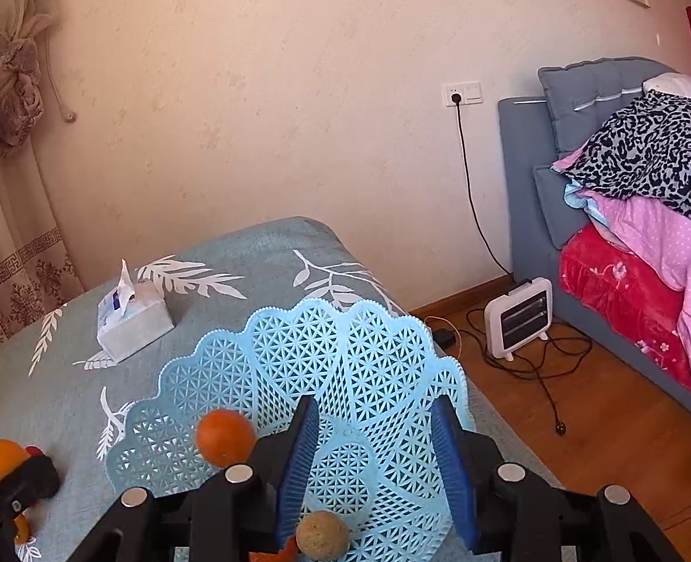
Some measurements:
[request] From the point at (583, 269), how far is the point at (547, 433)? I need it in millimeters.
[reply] I get 595 millimeters.
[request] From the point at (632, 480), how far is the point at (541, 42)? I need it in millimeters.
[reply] I get 1756 millimeters.
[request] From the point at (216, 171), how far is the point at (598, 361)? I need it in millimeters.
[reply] I get 1501 millimeters.
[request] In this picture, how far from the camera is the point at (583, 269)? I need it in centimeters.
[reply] It's roughly 108.5 centimeters from the lens.
